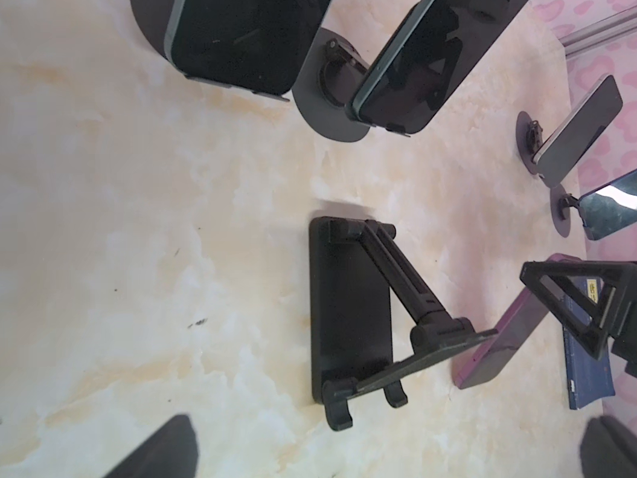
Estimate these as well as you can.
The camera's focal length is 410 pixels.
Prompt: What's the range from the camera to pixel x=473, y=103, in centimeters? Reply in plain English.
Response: Seen from the camera, pixel x=473, y=103 lies at a depth of 44.5 cm.

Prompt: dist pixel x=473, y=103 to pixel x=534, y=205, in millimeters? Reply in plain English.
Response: distance from pixel x=473, y=103 to pixel x=534, y=205 is roughly 180 mm

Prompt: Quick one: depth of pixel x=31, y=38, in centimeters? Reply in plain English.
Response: Pixel x=31, y=38 has a depth from the camera of 19.8 cm.

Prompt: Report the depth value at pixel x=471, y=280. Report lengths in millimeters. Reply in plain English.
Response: The camera sees pixel x=471, y=280 at a depth of 400 mm.

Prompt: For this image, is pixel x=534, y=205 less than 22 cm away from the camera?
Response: No.

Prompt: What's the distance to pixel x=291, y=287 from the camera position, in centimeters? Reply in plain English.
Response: From where the picture was taken, pixel x=291, y=287 is about 26.9 cm away.

